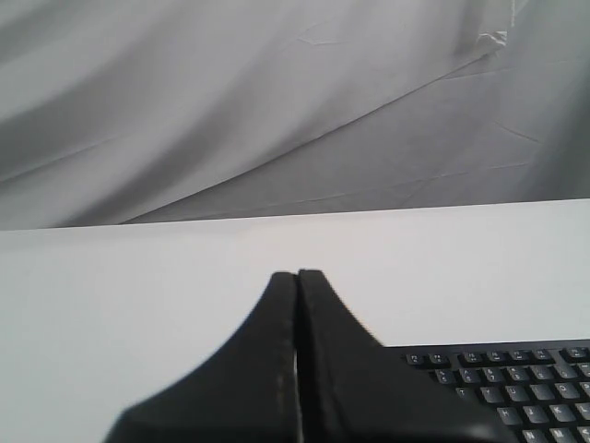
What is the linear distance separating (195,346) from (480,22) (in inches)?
22.06

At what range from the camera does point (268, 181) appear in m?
0.75

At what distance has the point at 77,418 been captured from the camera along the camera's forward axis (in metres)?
0.28

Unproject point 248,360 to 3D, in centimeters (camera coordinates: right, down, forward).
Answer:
(-0.7, 2.5, 7.2)

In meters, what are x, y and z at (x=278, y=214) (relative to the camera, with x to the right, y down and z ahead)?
(-0.025, 0.023, 0.775)

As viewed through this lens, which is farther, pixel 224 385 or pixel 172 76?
pixel 172 76

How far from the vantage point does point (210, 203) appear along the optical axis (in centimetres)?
77.9

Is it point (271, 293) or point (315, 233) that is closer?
point (271, 293)

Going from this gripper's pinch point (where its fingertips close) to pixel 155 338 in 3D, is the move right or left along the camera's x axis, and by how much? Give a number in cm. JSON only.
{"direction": "left", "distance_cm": 10.4}

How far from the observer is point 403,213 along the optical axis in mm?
436

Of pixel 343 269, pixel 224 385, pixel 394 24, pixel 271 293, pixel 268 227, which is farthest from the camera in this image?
pixel 394 24

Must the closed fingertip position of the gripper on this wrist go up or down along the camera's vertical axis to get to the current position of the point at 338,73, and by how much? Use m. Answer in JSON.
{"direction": "up", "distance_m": 0.217}

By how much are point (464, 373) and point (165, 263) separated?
0.897 feet

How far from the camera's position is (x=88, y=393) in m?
0.30

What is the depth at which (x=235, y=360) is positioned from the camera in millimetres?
72

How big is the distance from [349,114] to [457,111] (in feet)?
0.53

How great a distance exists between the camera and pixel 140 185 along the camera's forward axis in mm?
764

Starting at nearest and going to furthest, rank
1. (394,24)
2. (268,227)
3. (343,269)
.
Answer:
(343,269), (268,227), (394,24)

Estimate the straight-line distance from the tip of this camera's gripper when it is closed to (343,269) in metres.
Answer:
0.26

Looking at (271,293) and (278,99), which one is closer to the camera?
(271,293)

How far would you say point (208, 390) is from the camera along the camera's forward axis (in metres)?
0.06

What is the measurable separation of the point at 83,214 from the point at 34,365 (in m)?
0.49

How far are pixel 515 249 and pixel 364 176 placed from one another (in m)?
0.38

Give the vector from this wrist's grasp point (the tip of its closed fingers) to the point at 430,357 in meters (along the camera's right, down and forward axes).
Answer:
(0.075, 0.055, 0.135)

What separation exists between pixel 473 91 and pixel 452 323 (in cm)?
46.9

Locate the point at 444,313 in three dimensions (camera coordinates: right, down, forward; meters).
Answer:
(0.104, 0.077, 0.313)

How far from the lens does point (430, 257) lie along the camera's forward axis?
369mm
